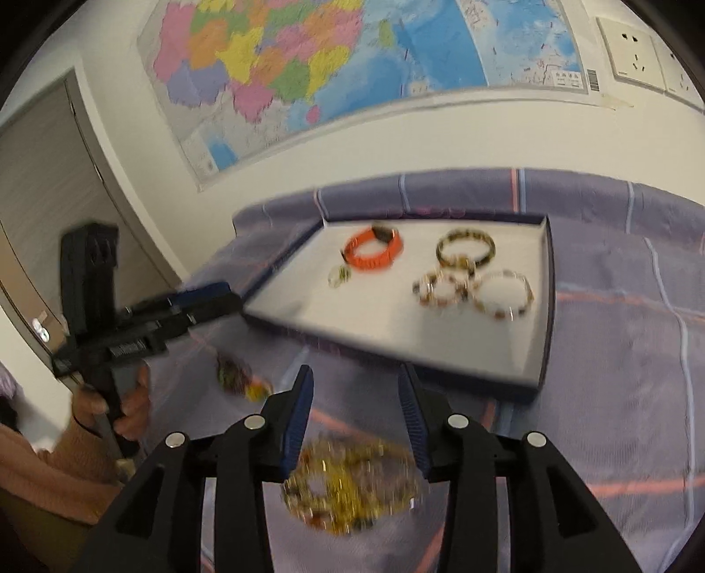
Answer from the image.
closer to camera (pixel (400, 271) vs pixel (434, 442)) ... pixel (434, 442)
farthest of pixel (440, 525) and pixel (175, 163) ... pixel (175, 163)
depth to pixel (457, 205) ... 33.7 centimeters
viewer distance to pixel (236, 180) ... 56.9 centimeters
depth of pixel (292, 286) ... 32.2 centimeters
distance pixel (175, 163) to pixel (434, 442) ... 95.8 centimeters
